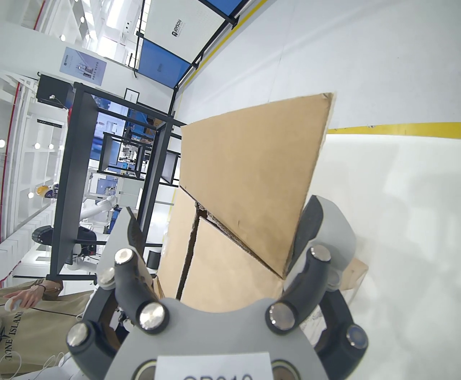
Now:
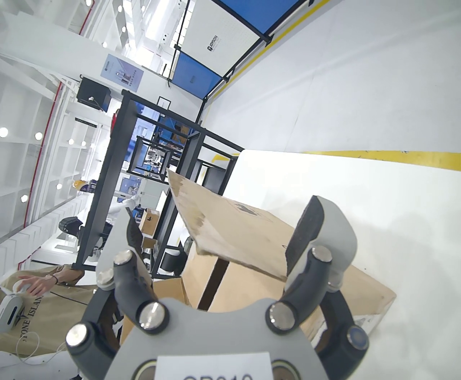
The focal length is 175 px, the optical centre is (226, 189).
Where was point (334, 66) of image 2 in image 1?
[302, 45]
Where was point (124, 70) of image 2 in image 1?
[85, 63]
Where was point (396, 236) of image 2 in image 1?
[361, 208]
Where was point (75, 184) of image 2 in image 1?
[38, 190]
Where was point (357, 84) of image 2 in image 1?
[325, 61]
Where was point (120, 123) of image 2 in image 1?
[76, 119]
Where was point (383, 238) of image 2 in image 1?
[349, 211]
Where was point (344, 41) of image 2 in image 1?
[310, 18]
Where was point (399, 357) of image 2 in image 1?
[374, 334]
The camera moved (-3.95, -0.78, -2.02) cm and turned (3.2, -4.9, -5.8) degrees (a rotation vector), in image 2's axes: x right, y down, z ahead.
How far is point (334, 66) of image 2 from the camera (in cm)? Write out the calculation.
Same point in image 1: (302, 45)
Lens distortion: too large to triangulate
Depth ≈ 118.4 cm
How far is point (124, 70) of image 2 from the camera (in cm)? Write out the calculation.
Same point in image 1: (85, 63)
Lens distortion: too large to triangulate
Depth ≈ 294.2 cm
